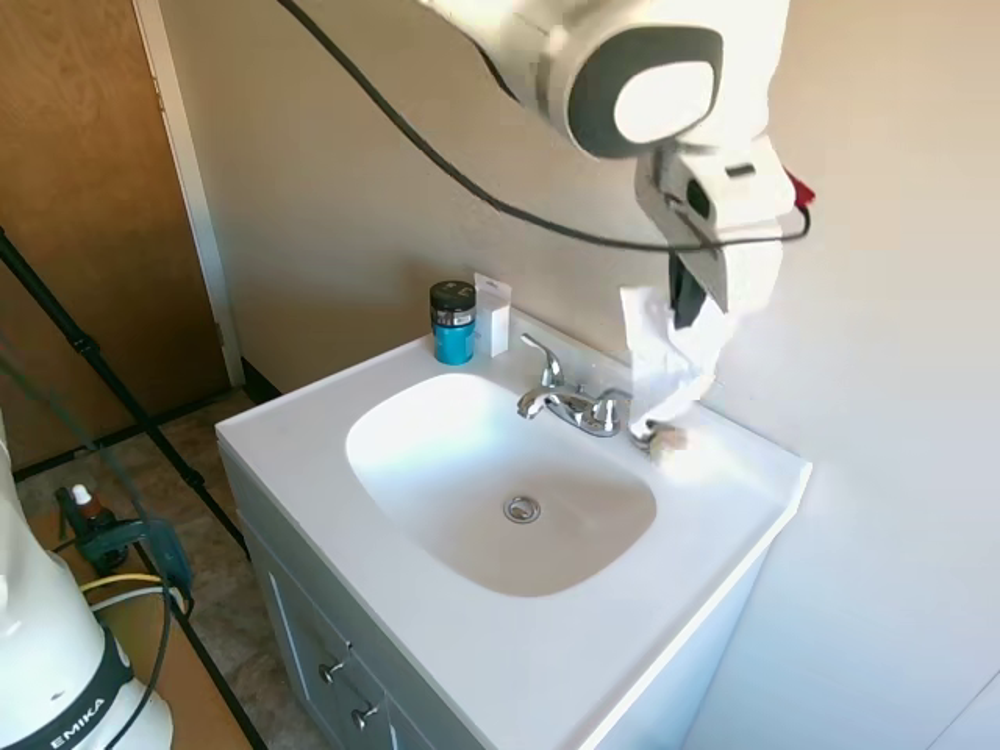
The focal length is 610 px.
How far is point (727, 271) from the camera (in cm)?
46.0
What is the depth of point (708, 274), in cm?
50.1
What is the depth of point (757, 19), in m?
0.387
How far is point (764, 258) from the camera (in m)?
0.456
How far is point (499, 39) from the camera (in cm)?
44.6
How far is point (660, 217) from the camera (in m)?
0.569
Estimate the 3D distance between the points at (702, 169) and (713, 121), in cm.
3.3
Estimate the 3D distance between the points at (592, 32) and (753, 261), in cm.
20.2
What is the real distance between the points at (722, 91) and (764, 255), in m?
0.122
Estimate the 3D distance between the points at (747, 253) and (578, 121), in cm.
16.4
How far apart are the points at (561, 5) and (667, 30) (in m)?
0.081
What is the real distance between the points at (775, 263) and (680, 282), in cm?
12.4
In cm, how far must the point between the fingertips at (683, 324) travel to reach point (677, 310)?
2.7
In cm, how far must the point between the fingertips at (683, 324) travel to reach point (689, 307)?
3.7
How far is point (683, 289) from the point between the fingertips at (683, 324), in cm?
5.8
